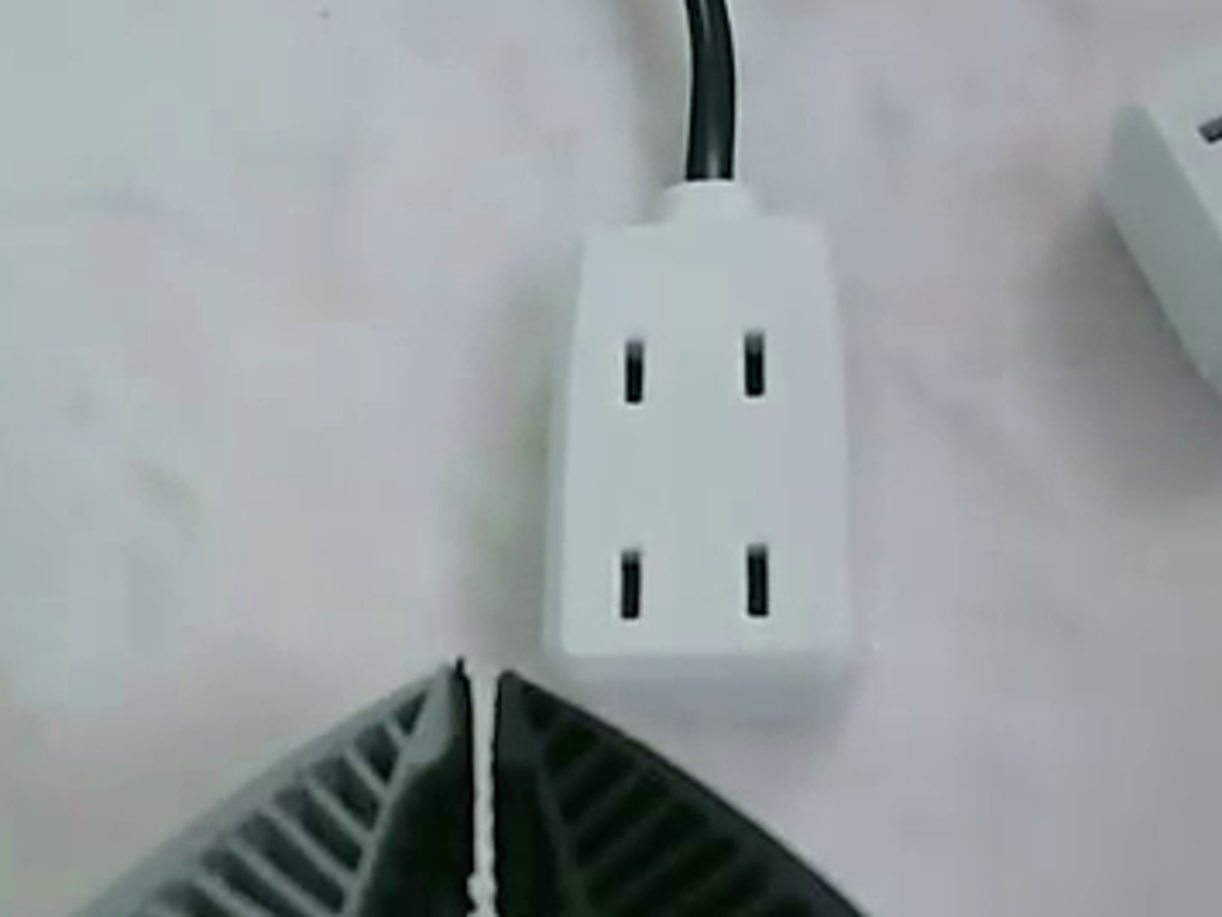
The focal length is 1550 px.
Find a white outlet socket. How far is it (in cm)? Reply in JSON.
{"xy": [698, 444], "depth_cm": 14.8}
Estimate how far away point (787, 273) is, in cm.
15.3
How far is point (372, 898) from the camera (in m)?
0.099
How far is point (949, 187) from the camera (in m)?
0.172
